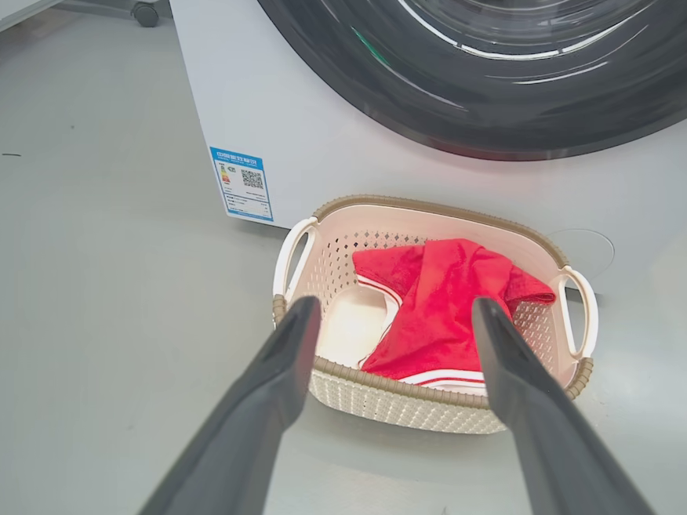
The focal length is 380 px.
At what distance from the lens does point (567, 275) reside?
1.221 ft

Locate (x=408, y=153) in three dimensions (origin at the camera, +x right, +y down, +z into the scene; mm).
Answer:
(72, -114, 418)

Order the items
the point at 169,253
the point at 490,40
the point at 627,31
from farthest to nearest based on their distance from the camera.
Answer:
the point at 169,253 > the point at 490,40 > the point at 627,31

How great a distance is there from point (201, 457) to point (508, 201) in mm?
432

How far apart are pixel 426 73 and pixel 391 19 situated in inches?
2.00

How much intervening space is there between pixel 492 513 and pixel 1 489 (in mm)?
455

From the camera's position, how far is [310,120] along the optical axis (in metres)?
0.42

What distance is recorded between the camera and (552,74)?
29.9 cm

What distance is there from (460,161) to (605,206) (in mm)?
175

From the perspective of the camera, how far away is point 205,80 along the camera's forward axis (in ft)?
1.42

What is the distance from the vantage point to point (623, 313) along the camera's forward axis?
0.51 metres

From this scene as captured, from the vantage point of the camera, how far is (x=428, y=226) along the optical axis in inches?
17.46

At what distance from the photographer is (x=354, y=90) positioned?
353 mm

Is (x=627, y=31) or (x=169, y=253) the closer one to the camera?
(x=627, y=31)

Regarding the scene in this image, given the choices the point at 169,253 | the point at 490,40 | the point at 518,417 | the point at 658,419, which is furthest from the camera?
the point at 169,253

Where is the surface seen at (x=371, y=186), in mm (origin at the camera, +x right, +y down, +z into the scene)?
(34, -84, 463)

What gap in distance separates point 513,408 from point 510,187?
0.39 metres

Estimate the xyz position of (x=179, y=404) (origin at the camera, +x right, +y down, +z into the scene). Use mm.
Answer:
(-169, 155, 423)

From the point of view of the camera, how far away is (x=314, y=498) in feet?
1.19

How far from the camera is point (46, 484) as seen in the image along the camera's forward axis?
37.1 centimetres

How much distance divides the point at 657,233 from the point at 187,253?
0.60m

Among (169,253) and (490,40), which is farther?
(169,253)

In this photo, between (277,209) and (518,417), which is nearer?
(518,417)
